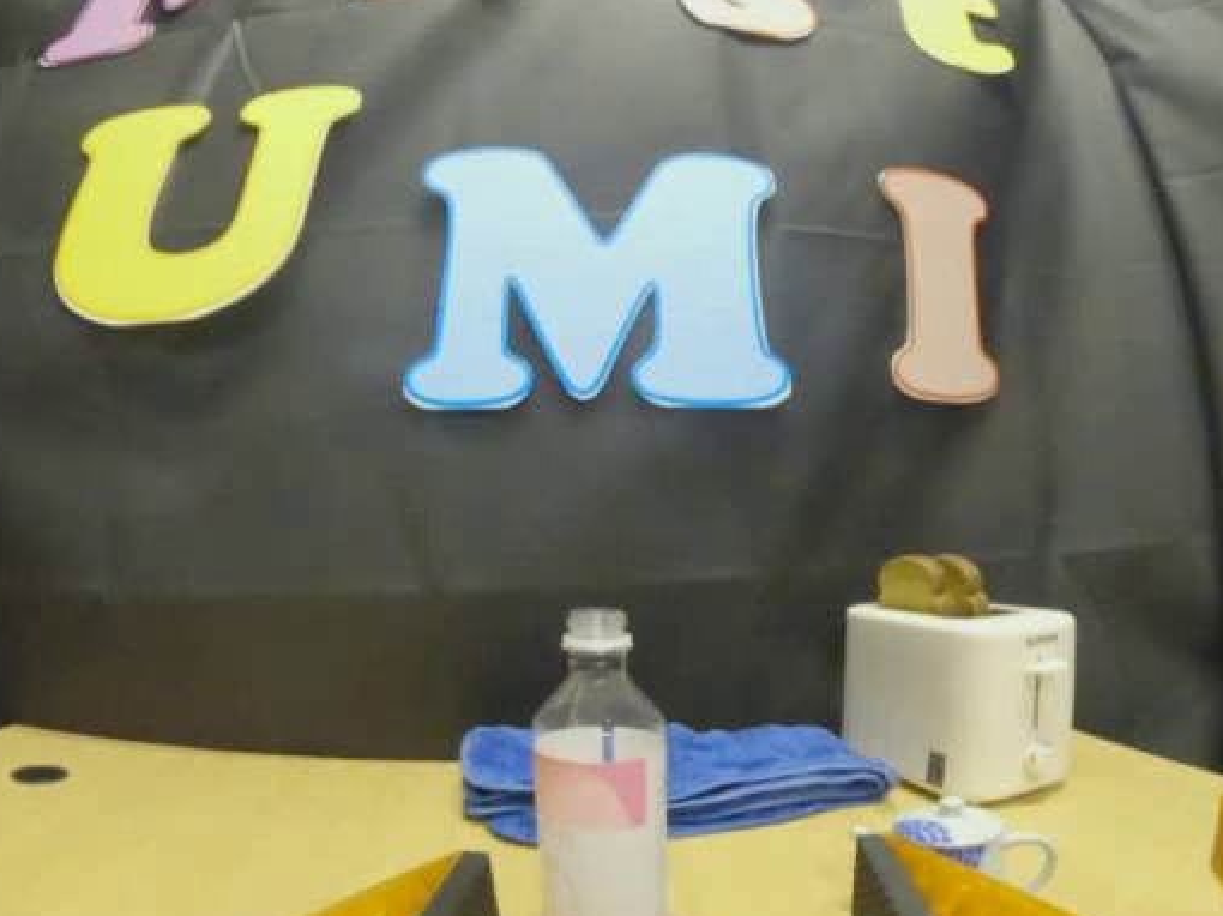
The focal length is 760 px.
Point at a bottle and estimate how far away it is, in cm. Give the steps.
Location: (595, 732)
Endpoints: (534, 792), (666, 790)
Size in the image = √((666 - 534)² + (792 - 790)²) = 132 px
Actual size ≈ 6.0 cm
Depth = focal length · actual size / size in the image = 760 · 6.0 / 132 = 34.5 cm
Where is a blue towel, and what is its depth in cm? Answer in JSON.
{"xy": [756, 775], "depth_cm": 56.6}
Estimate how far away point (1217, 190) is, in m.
0.717
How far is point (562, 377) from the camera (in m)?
0.703
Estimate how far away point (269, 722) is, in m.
0.655
